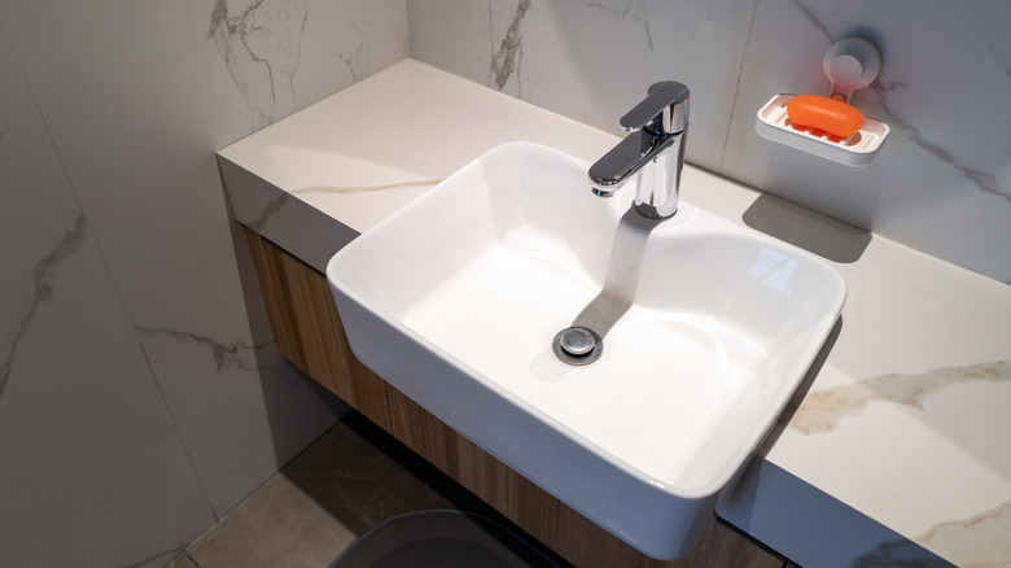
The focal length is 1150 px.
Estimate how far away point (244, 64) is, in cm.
130.3
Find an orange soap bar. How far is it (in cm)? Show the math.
Position in the image: (825, 114)
Edge pixels: (787, 105), (862, 125)
Size in pixels = √((862 − 787)² + (125 − 105)²) = 78 px
Real size ≈ 7.4 cm
Distance = focal length × real size ÷ size in pixels = 1150 × 7.4 ÷ 78 = 109.1 cm
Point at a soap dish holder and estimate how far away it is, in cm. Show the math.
Position in the image: (819, 139)
Edge pixels: (757, 119), (878, 149)
Size in pixels = √((878 − 757)² + (149 − 119)²) = 125 px
Real size ≈ 11.9 cm
Distance = focal length × real size ÷ size in pixels = 1150 × 11.9 ÷ 125 = 109.5 cm
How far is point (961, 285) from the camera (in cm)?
114.7
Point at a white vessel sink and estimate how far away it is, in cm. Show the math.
Position in the image: (618, 283)
Edge pixels: (335, 256), (786, 400)
Size in pixels = √((786 − 335)² + (400 − 256)²) = 473 px
Real size ≈ 47.2 cm
Distance = focal length × real size ÷ size in pixels = 1150 × 47.2 ÷ 473 = 114.8 cm
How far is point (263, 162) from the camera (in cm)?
131.2
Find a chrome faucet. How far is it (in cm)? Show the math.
Position in the image: (648, 152)
Edge pixels: (634, 206), (672, 81)
Size in pixels = √((672 − 634)² + (206 − 81)²) = 131 px
Real size ≈ 12.5 cm
Distance = focal length × real size ÷ size in pixels = 1150 × 12.5 ÷ 131 = 109.7 cm
